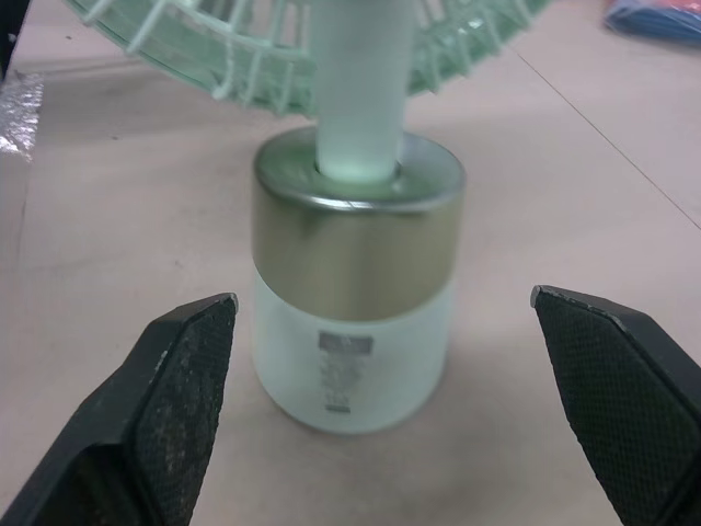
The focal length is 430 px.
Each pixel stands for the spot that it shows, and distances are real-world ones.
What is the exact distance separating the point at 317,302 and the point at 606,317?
0.070m

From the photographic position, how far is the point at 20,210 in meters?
0.223

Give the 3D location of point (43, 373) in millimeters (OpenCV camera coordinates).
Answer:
(-121, 43, 167)

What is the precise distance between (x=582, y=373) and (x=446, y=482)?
0.082 m

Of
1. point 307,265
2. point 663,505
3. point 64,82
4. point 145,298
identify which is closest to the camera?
point 663,505

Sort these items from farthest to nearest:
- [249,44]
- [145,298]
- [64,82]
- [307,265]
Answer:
1. [64,82]
2. [145,298]
3. [307,265]
4. [249,44]

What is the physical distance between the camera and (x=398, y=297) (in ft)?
0.390

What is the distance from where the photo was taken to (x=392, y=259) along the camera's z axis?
0.364 feet

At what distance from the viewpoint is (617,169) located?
26.8cm

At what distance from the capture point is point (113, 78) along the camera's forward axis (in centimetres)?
30.7

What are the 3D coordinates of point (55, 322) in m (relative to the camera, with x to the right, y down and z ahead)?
(-0.127, 0.025, 0.182)

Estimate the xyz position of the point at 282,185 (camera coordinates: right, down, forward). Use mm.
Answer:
(-17, -19, 106)

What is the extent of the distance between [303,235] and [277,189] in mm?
13

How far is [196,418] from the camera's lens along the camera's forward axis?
0.073 meters

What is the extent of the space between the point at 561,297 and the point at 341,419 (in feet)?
0.296

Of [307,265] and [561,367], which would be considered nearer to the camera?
[561,367]

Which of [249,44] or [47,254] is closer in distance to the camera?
[249,44]

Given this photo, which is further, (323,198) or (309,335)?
(309,335)

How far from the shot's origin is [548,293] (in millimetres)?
95

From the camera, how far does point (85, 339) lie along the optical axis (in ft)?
0.582

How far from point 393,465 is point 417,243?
0.084m

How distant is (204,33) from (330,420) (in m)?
0.122

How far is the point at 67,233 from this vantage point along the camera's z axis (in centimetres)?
21.4
